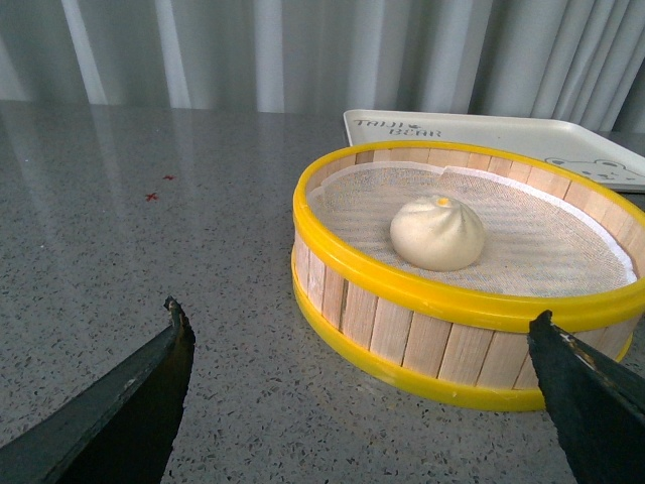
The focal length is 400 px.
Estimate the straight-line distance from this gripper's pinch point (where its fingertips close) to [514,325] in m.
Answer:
0.10

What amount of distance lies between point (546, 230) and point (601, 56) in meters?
0.51

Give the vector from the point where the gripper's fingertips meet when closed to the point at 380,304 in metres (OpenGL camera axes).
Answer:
(0.019, -0.005, -0.092)

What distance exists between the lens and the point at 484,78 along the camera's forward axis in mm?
693

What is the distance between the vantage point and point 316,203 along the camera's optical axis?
284 mm

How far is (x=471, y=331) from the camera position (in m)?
0.18

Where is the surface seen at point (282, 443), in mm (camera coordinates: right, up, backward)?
(-18, -88, -182)

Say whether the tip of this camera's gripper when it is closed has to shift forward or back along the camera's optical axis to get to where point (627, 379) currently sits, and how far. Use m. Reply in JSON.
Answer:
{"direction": "back", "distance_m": 0.026}

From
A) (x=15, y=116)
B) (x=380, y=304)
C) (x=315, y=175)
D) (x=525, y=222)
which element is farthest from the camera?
(x=15, y=116)

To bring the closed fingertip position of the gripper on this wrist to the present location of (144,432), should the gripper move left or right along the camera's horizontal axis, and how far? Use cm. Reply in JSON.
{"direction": "left", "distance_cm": 4.3}

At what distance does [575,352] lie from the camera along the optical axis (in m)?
0.08

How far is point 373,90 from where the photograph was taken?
0.67 metres

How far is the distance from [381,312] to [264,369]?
0.237ft

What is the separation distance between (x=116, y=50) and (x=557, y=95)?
734 millimetres

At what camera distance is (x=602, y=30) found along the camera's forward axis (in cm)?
59.9

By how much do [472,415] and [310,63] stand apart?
2.008 feet

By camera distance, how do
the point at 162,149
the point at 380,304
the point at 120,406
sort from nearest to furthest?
the point at 120,406
the point at 380,304
the point at 162,149

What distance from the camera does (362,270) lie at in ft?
0.63

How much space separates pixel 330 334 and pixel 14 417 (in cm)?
15.7

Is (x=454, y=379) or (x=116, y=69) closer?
(x=454, y=379)

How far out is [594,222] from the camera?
28.7 centimetres

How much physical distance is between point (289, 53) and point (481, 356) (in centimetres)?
59.3

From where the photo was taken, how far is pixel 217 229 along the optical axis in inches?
13.44

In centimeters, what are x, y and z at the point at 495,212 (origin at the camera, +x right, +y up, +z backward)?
(14.2, 3.0, -32.8)

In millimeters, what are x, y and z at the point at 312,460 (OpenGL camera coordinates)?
(-4, -93, -176)

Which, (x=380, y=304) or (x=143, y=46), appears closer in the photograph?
(x=380, y=304)

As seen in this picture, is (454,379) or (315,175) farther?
(315,175)
